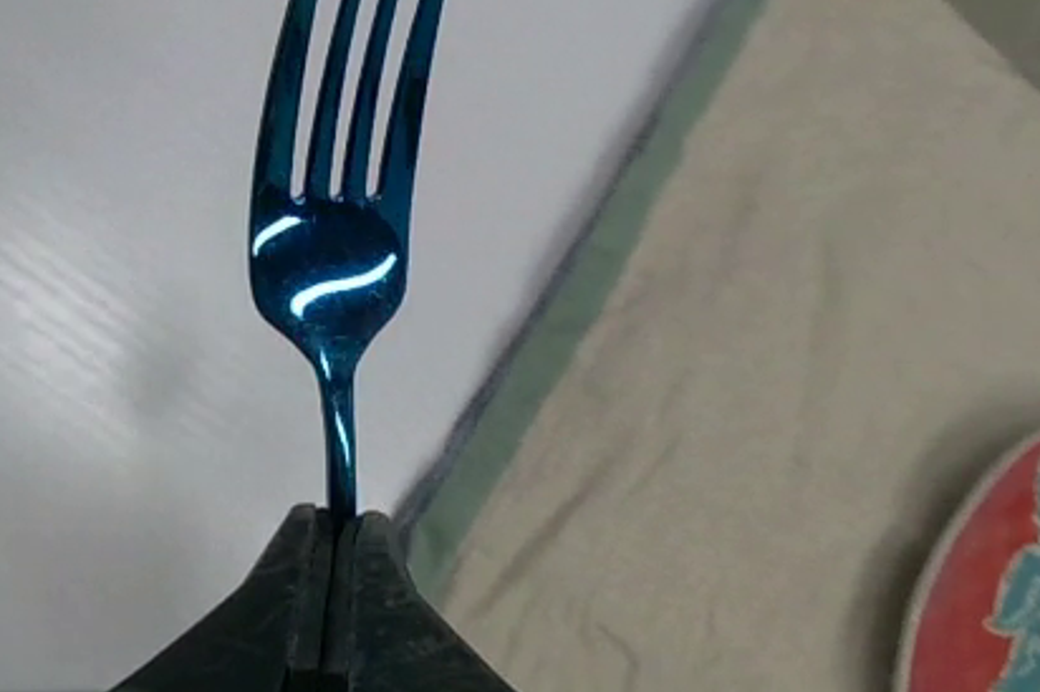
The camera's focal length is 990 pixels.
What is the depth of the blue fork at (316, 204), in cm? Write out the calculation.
Actual size ≈ 2.2 cm
Endpoints: (254, 195), (409, 218)
Size in the image = √((409 - 254)² + (218 - 195)²) = 157 px
Distance = focal length · actual size / size in the image = 990 · 2.2 / 157 = 13.9 cm
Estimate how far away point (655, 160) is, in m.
0.32
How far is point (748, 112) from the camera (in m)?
0.33
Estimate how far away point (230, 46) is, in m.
0.28
